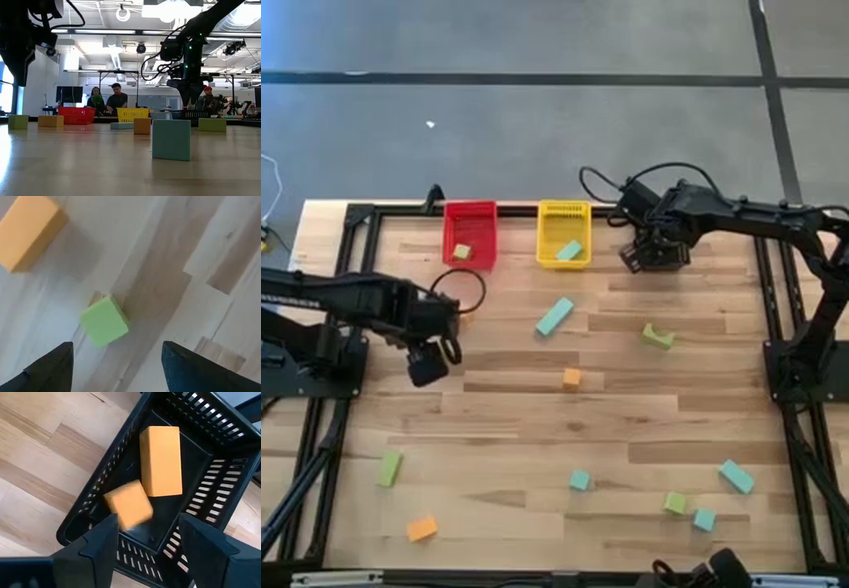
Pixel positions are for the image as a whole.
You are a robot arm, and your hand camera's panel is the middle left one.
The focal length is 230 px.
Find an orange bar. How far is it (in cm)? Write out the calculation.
Position in the image: (25, 227)
Edges: (0, 263), (50, 198)
Apparent span = sqrt((50 - 0)**2 + (263 - 198)**2) = 82 px
Real span ~ 6.0 cm
Depth = focal length * real span / apparent span = 230 * 6.0 / 82 = 16.8 cm
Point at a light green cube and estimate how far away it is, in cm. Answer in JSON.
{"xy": [104, 322], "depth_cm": 17.1}
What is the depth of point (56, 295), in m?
0.20
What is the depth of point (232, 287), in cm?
18.8
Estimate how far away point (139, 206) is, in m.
0.18
